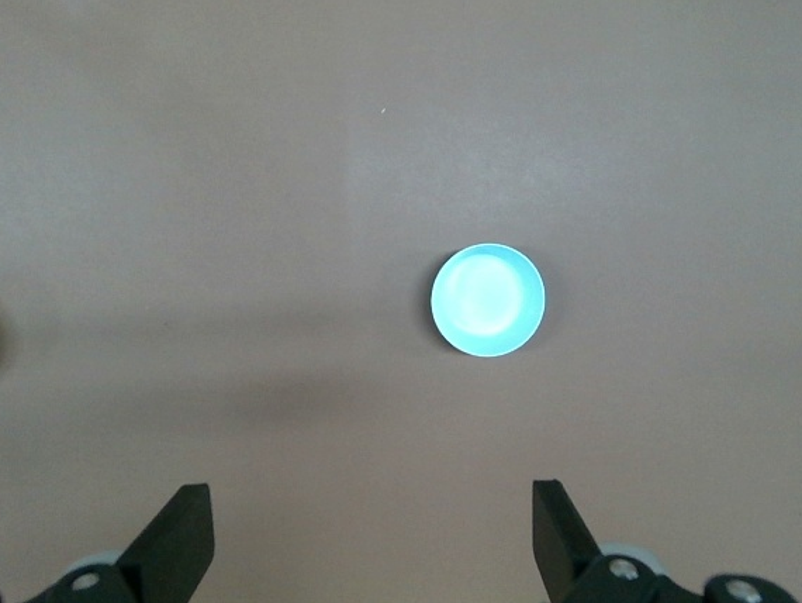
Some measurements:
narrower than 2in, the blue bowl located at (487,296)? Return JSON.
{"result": false}

